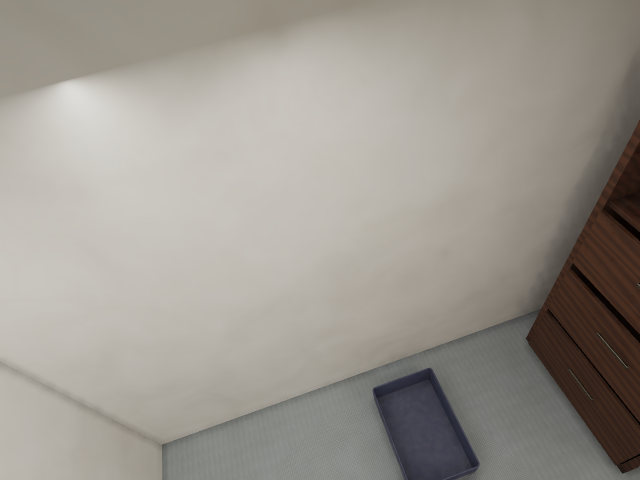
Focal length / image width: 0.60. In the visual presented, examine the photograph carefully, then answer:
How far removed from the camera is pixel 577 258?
1791 mm

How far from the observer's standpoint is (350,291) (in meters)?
1.83

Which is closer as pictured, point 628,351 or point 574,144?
point 574,144

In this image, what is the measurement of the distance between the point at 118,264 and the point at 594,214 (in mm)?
1851

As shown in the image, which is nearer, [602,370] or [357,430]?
[602,370]

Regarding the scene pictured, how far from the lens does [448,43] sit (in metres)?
1.08

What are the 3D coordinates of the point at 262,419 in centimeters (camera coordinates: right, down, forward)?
(-36.4, 113.7, 248.1)

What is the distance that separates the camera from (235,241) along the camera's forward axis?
1.39m

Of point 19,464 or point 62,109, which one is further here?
point 19,464

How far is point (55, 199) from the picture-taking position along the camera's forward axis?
42.53 inches

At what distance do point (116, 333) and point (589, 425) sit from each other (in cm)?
243.0

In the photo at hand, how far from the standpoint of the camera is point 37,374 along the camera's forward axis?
1614 mm

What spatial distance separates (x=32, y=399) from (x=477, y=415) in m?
2.23

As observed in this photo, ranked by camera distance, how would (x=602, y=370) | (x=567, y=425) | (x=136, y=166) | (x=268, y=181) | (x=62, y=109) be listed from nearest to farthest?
1. (x=62, y=109)
2. (x=136, y=166)
3. (x=268, y=181)
4. (x=602, y=370)
5. (x=567, y=425)

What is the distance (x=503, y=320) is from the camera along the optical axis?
2.61 meters

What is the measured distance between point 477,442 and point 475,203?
1.44m

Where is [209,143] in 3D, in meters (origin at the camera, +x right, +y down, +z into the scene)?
(-0.307, -0.268, 1.090)

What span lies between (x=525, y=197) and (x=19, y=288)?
1.94 metres

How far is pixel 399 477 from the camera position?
2.16m

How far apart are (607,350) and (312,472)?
5.428 ft

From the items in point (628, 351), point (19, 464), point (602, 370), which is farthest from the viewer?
point (602, 370)

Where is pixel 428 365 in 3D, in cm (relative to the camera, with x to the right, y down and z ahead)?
(69.9, 80.9, 252.6)

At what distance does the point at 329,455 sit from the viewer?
90.07 inches
